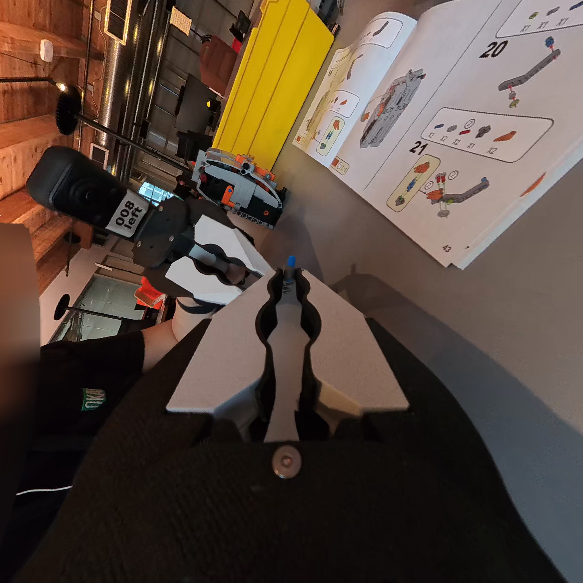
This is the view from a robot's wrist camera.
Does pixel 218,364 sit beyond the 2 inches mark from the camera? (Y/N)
Y
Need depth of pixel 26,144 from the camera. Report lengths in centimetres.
375.1 centimetres
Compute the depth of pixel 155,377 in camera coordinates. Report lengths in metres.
0.073 metres
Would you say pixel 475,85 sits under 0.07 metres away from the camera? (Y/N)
N
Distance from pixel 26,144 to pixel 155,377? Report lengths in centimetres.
590.5 centimetres
